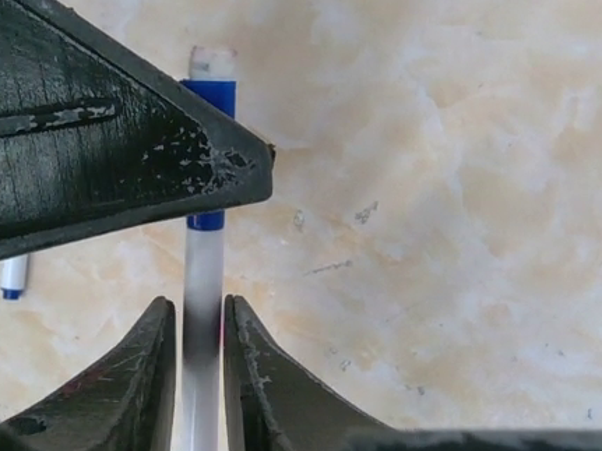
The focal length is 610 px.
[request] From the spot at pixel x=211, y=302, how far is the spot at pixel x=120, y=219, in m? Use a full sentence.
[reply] From the spot at pixel x=211, y=302 to the spot at pixel x=120, y=219 it is 0.034 metres.
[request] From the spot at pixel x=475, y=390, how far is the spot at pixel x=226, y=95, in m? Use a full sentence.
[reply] From the spot at pixel x=475, y=390 to the spot at pixel x=226, y=95 it is 0.149 metres.
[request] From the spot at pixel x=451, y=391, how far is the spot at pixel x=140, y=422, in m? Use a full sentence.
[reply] From the spot at pixel x=451, y=391 to the spot at pixel x=140, y=422 it is 0.171 metres.
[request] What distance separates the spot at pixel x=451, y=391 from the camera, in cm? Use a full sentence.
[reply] Seen from the camera, the spot at pixel x=451, y=391 lies at a depth of 22.7 centimetres.
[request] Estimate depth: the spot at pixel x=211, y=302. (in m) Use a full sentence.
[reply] The spot at pixel x=211, y=302 sits 0.141 metres from the camera.
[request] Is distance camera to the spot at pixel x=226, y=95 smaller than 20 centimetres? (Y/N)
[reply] Y
